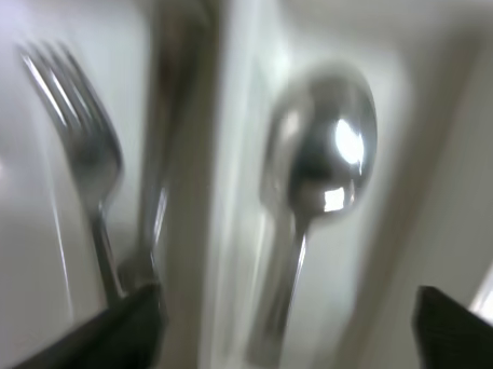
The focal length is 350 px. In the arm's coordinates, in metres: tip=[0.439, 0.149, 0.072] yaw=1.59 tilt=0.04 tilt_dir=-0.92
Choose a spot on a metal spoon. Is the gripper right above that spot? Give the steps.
Metal spoon: at (323, 133)
Going straight down, the gripper lands at: (291, 176)
Gap right in the image: about 0.014 m
Gap up in the image: about 0.021 m
Image right, in the arm's axes = (cos(yaw), sin(yaw)) = (cos(1.59), sin(1.59)) = (-0.019, 1.000)
Image up, in the arm's axes = (-sin(yaw), cos(yaw)) = (-1.000, -0.019)
Move = gap right * image right + gap up * image up = 0.014 * (-0.019, 1.000) + 0.021 * (-1.000, -0.019) = (-0.021, 0.014) m
New position = tip + move = (0.439, 0.149) + (-0.021, 0.014) = (0.418, 0.163) m
Distance to move = sqrt((-0.021)^2 + 0.014^2) = 0.025 m
Lined up (within 0.02 m)? 0.025 >= 0.02, so no
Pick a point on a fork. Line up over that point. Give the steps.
Fork: at (80, 120)
Going straight down, the gripper lands at: (291, 176)
Gap right in the image: about -0.095 m
Gap up in the image: about 0.026 m
Image right, in the arm's axes = (cos(yaw), sin(yaw)) = (cos(1.59), sin(1.59)) = (-0.019, 1.000)
Image up, in the arm's axes = (-sin(yaw), cos(yaw)) = (-1.000, -0.019)
Move = gap right * image right + gap up * image up = -0.095 * (-0.019, 1.000) + 0.026 * (-1.000, -0.019) = (-0.024, -0.095) m
New position = tip + move = (0.439, 0.149) + (-0.024, -0.095) = (0.415, 0.054) m
Distance to move = sqrt((-0.024)^2 + (-0.095)^2) = 0.098 m
Already lined up (within 0.02 m)? 0.098 >= 0.02, so no
